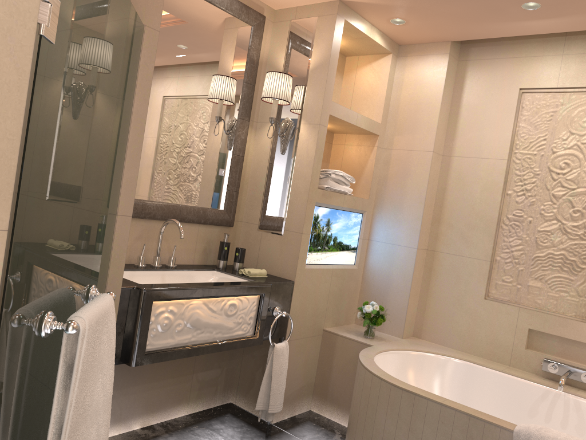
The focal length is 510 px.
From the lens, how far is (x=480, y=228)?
127 inches

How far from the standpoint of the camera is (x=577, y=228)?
2.91 meters

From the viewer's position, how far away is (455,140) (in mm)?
3369

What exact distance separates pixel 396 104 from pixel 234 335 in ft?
6.35

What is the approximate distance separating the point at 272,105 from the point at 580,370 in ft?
7.44

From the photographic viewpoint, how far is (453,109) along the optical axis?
3.39 m

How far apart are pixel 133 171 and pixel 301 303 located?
1.60 m

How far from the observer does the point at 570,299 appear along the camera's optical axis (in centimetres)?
290

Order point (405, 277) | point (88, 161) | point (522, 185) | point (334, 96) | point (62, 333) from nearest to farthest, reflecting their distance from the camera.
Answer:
point (62, 333) → point (88, 161) → point (522, 185) → point (405, 277) → point (334, 96)

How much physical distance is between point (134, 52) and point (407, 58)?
1865 mm

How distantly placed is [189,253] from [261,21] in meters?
1.47

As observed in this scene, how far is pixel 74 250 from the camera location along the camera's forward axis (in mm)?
2145

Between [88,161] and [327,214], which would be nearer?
[88,161]

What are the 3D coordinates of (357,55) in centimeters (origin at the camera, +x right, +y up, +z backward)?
(46, 117, -363)

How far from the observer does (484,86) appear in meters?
3.28

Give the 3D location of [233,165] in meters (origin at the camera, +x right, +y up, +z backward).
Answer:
(-0.36, 0.33, -3.09)

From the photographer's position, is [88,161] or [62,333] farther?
[88,161]

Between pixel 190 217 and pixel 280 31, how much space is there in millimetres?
1311

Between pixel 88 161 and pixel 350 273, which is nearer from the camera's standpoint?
pixel 88 161

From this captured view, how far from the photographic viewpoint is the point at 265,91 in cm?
292

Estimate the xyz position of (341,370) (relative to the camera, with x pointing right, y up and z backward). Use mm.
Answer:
(305, -938, -3158)

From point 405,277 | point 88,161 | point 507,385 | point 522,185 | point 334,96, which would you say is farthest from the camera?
point 334,96

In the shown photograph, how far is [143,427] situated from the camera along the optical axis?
269cm
